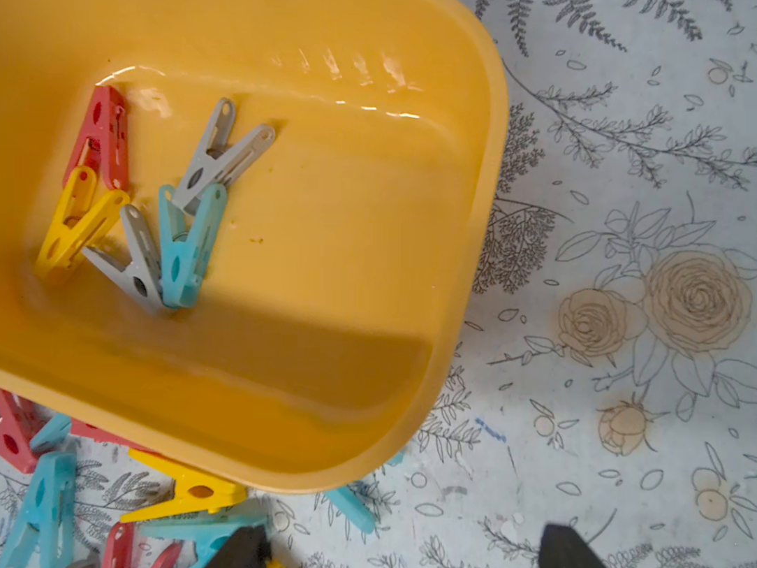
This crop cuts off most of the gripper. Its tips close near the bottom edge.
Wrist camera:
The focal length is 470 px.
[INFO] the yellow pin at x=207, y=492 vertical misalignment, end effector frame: Down by 3.1 inches.
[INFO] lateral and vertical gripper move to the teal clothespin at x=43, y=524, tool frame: Left by 6.4 inches / down by 3.8 inches.
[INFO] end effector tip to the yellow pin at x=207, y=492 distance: 5.6 inches.
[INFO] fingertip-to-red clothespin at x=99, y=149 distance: 9.8 inches.
